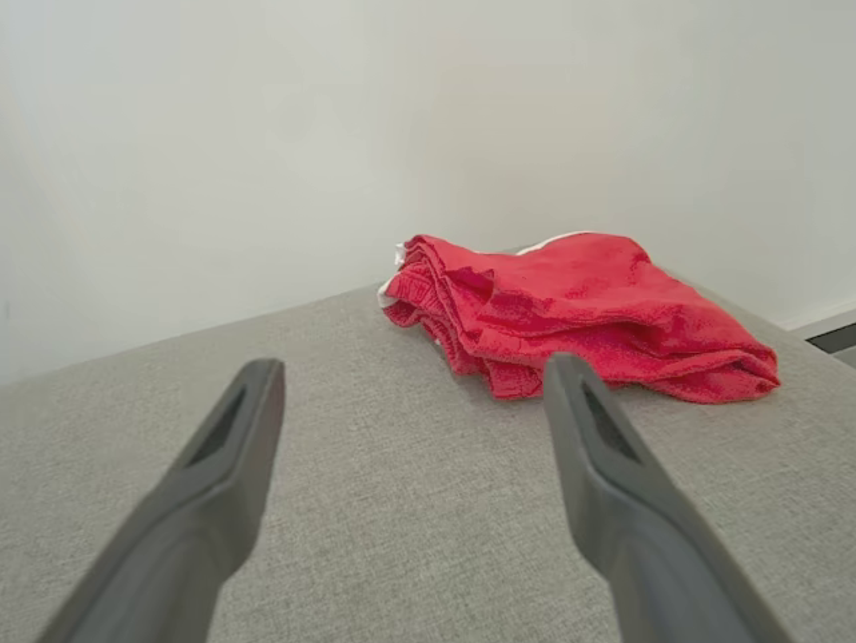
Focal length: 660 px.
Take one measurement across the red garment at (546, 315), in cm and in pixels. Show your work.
Physical span ≈ 19.4 cm
Edges: (384, 311), (735, 320)
Apparent span = √((735 - 384)² + (320 - 311)²) = 351 px
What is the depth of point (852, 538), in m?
0.23
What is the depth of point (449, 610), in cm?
22.1
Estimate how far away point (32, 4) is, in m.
0.48
